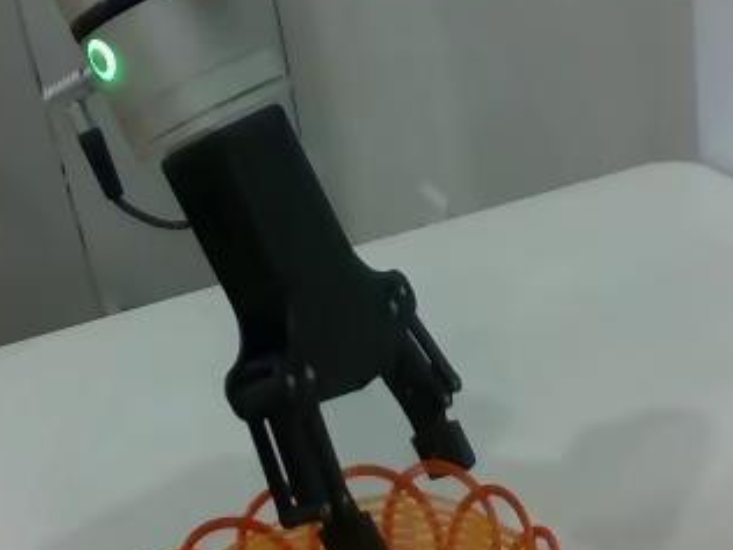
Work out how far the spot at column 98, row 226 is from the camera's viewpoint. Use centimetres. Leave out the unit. 203.7
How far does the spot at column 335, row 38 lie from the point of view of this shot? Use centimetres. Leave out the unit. 174.5
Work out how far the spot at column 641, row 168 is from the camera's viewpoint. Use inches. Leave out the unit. 34.3
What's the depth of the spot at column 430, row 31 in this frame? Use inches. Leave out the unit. 57.3
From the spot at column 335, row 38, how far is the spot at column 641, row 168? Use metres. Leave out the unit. 0.926
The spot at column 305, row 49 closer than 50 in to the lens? no
